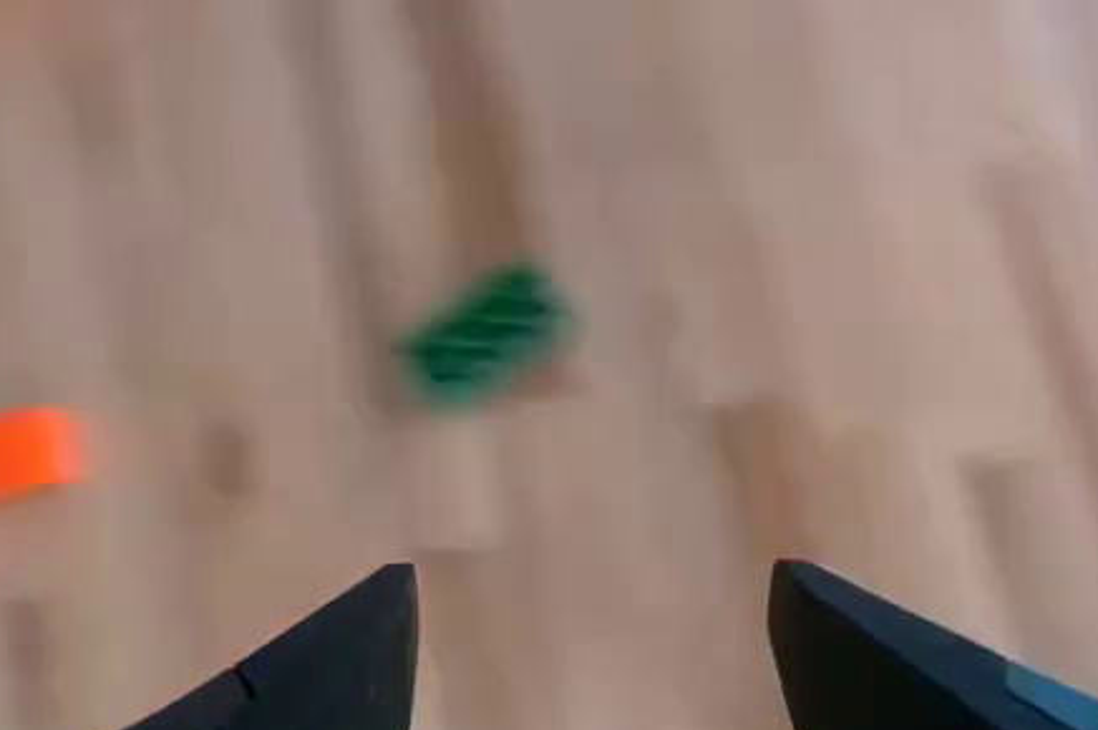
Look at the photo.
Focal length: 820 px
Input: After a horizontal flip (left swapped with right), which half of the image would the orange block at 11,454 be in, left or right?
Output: Right.
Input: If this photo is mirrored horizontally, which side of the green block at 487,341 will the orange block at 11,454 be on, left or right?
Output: Right.
